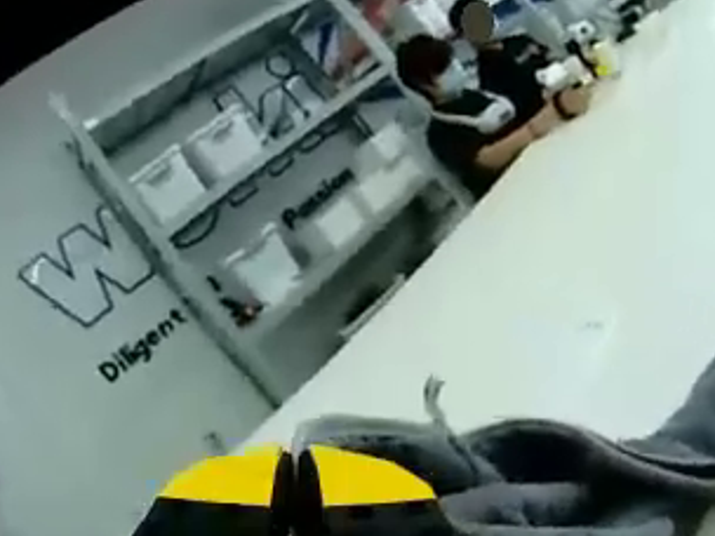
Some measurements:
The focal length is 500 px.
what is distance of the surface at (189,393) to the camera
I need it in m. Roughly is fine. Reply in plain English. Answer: About 2.4 m from the camera.
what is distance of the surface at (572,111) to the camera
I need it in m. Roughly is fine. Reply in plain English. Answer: About 1.2 m from the camera.
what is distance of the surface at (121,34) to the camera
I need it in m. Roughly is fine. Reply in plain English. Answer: About 2.4 m from the camera.
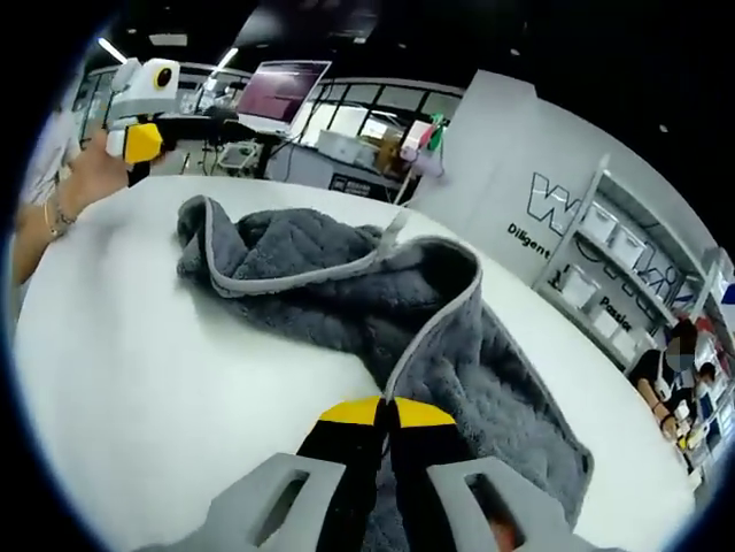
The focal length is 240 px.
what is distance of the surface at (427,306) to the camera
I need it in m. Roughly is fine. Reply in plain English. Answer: About 0.2 m from the camera.
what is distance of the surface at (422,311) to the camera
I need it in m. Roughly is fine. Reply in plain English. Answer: About 0.2 m from the camera.
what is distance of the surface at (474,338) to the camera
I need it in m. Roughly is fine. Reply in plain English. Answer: About 0.2 m from the camera.
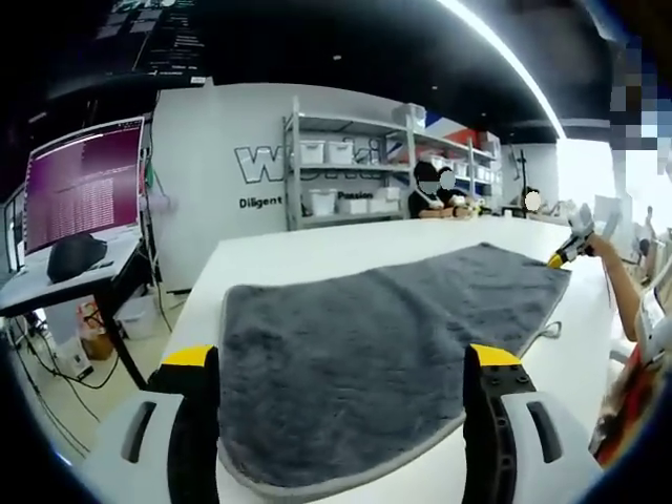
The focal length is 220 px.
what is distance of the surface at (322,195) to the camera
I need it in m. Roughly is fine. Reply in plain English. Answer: About 2.4 m from the camera.
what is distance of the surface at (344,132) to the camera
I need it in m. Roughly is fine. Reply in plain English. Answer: About 2.7 m from the camera.
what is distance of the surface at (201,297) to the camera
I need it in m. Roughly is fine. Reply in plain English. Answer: About 0.4 m from the camera.
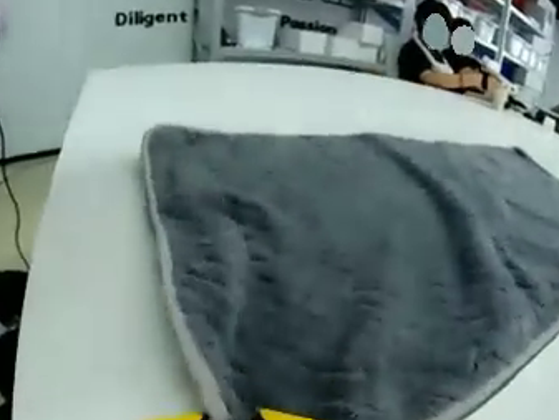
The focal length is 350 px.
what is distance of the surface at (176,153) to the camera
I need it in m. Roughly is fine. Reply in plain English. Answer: About 0.3 m from the camera.
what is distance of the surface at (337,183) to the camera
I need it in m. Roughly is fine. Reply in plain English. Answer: About 0.3 m from the camera.
